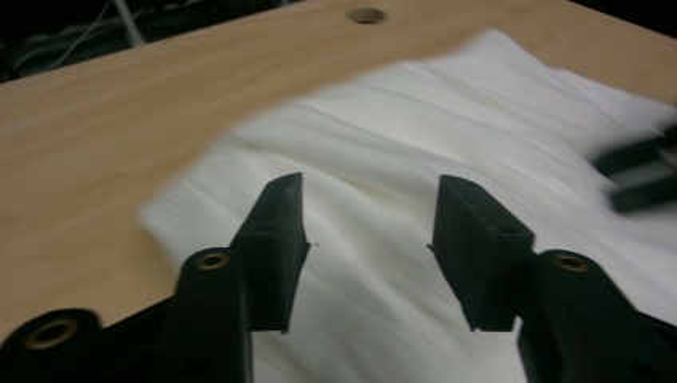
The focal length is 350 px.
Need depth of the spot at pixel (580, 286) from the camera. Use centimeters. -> about 6 cm
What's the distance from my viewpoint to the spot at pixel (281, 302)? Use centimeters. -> about 8 cm
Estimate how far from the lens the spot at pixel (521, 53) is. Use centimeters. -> about 34 cm
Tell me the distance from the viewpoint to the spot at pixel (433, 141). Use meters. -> about 0.26 m
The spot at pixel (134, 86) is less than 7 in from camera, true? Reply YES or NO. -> NO
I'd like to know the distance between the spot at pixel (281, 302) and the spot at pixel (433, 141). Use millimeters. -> about 213 mm
